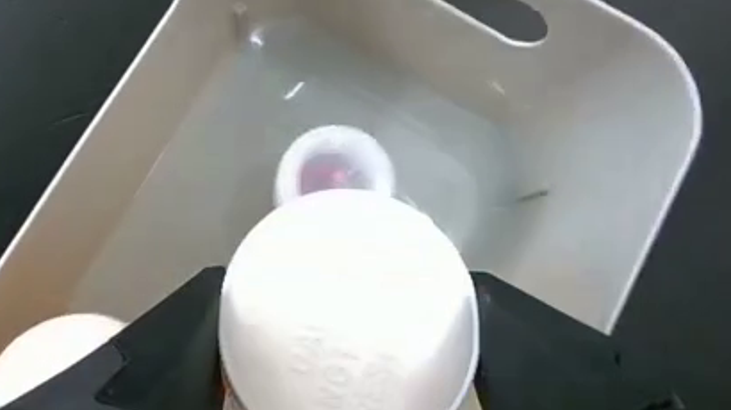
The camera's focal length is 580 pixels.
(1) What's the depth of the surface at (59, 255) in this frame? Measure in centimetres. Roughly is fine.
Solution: 17 cm
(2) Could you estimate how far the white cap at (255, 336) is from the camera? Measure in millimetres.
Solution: 92 mm
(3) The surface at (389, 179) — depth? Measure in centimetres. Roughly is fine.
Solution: 18 cm
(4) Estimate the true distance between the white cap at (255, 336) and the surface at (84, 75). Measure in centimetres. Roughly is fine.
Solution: 16 cm
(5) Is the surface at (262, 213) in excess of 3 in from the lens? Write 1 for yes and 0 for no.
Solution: 1
